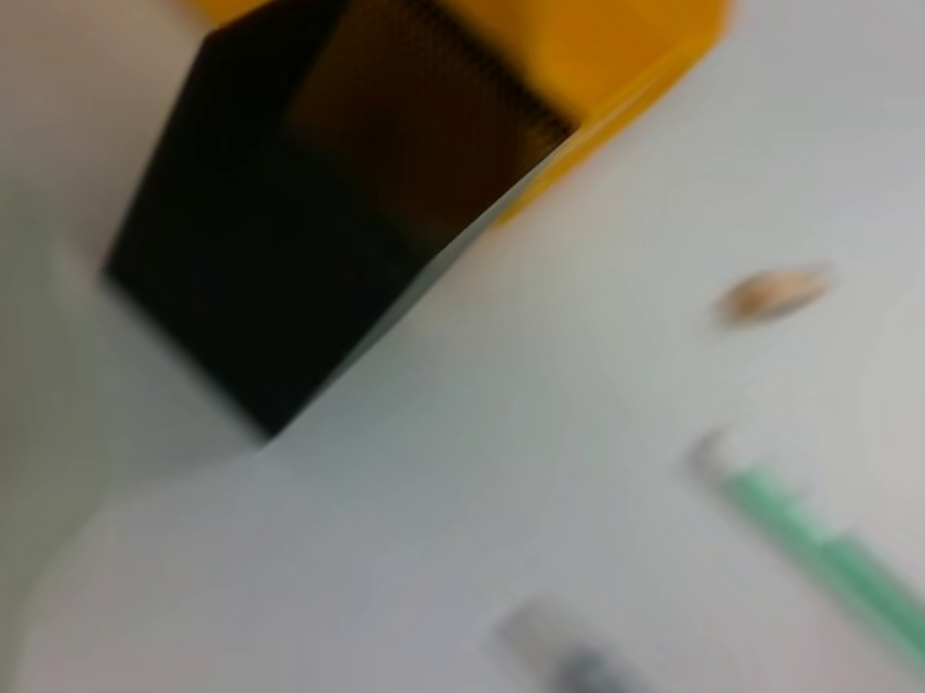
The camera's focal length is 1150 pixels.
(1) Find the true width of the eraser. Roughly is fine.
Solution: 18 mm
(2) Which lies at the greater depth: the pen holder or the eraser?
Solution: the eraser
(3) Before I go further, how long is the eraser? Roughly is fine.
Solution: 40 mm
